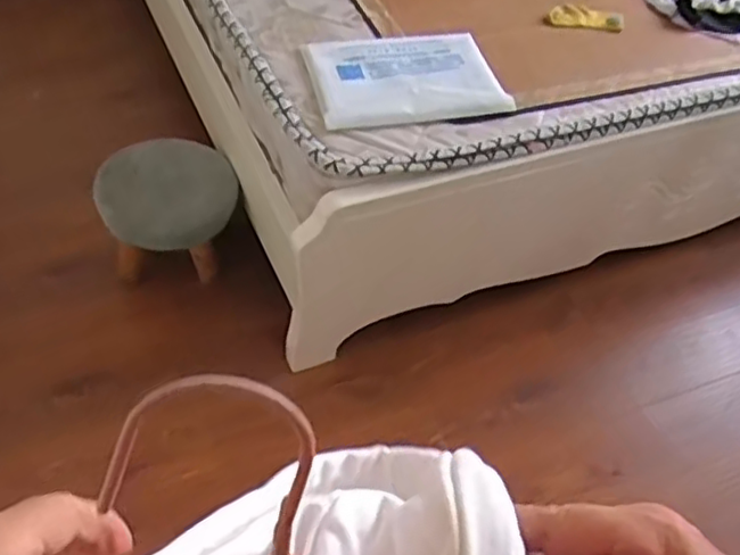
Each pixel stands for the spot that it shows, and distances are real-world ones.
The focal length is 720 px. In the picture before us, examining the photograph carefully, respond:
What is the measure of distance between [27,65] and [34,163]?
42.0 centimetres

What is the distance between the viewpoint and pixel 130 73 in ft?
6.029

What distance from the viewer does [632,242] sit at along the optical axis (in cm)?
157.4

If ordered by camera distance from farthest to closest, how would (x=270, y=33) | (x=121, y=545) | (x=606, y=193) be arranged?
(x=606, y=193) → (x=270, y=33) → (x=121, y=545)

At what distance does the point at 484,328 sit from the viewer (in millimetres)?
1451

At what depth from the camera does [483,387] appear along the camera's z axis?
1422 millimetres

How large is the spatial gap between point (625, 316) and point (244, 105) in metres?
0.914

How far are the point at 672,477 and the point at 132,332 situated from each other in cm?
107.4

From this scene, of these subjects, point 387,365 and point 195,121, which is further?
point 195,121

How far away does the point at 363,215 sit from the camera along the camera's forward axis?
1.163 m

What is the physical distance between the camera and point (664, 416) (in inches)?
55.22

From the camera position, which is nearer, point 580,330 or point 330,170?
point 330,170

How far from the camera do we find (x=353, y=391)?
4.722ft

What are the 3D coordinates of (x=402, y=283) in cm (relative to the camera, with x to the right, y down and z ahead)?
(6.3, 1.2, 139.9)

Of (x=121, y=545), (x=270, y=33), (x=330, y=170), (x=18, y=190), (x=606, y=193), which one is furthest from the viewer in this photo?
(x=18, y=190)

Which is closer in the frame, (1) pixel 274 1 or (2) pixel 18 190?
(1) pixel 274 1

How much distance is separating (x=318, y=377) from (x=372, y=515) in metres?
1.043

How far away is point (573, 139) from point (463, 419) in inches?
22.49

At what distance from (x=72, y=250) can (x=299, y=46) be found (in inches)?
25.81

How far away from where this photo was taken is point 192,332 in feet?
4.746

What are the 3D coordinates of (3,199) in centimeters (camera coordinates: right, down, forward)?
(-79.2, -16.9, 156.5)

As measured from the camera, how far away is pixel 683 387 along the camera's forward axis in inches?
58.70

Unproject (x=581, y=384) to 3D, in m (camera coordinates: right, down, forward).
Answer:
(0.416, 0.212, 1.425)
